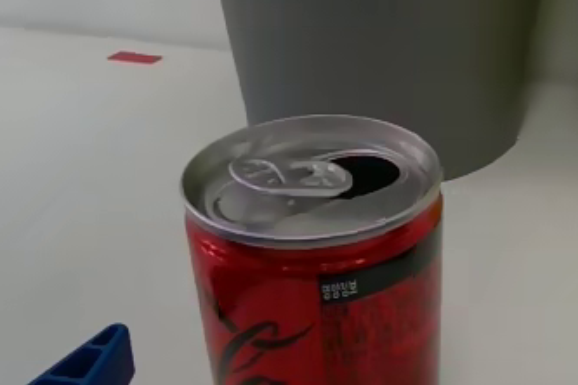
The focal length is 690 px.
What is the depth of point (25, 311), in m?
0.258
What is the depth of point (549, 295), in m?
0.261
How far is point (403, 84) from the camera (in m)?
0.316
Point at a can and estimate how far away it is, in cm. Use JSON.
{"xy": [316, 280], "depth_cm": 11.8}
